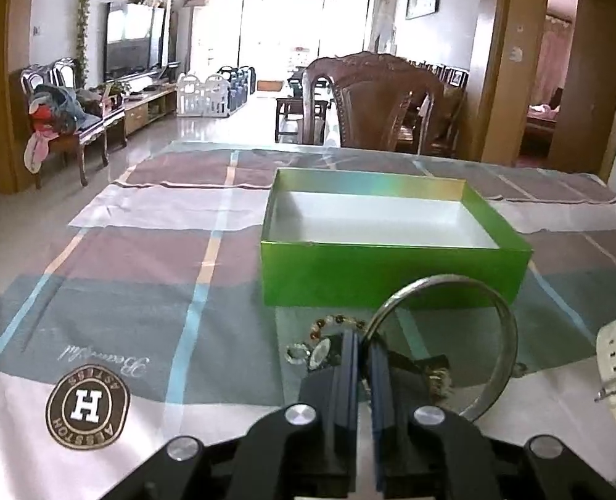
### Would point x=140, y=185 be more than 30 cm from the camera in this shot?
Yes

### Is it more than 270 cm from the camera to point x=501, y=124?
No

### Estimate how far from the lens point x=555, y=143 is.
292.2 cm

